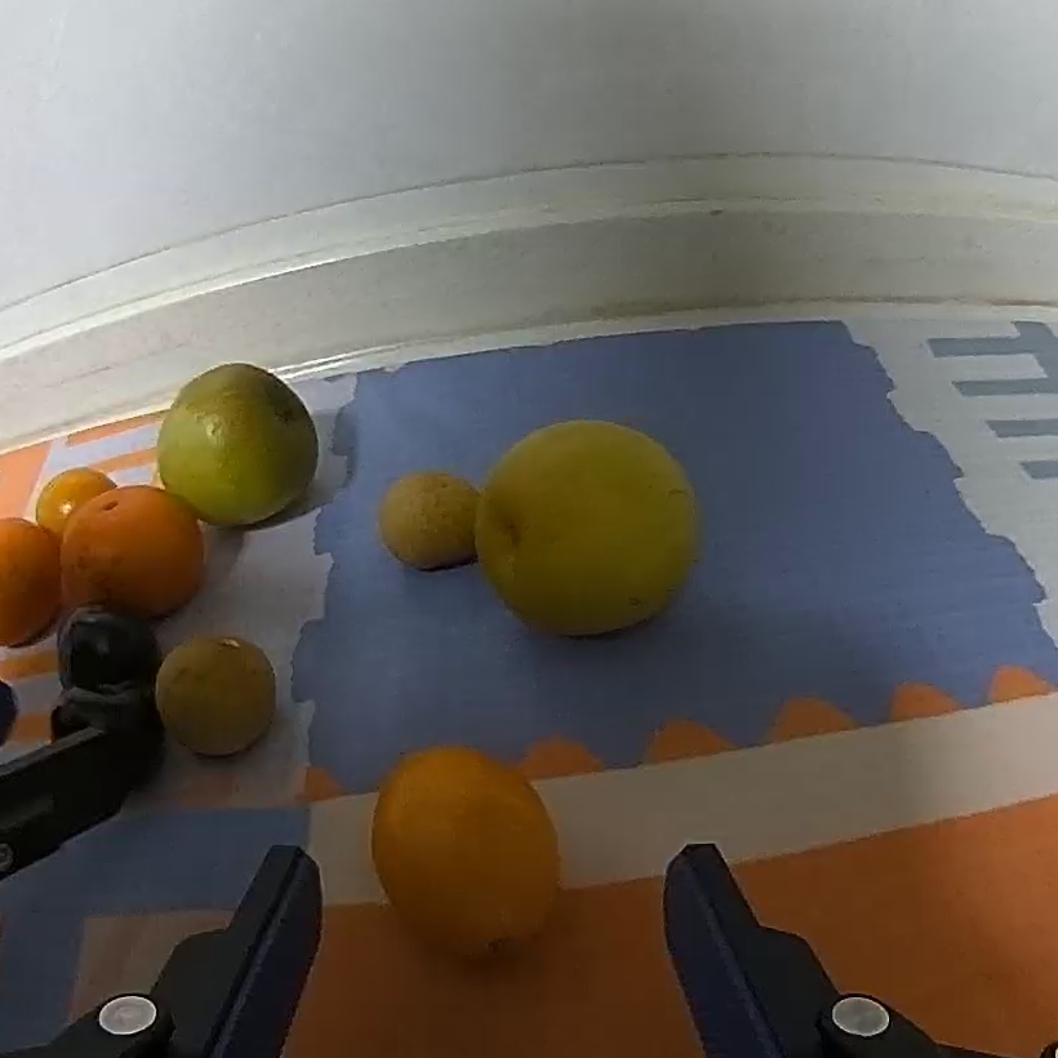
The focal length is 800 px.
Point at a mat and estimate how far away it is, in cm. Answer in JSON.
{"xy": [739, 432], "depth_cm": 23.3}
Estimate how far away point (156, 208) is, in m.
0.27
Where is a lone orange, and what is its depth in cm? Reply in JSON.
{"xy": [469, 845], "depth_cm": 12.7}
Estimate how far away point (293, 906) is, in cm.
9.8
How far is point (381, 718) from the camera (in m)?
0.18
